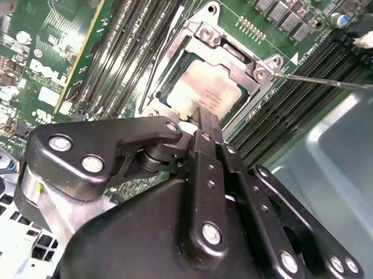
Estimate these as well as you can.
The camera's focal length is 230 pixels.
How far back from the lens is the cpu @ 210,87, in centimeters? Looks like 16.1 centimeters.
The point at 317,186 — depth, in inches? 6.3 inches.
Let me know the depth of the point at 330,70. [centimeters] It's about 15.9 centimeters away.
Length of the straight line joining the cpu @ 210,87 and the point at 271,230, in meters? About 0.109 meters.
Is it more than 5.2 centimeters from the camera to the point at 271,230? yes
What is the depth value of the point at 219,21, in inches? About 5.7 inches.
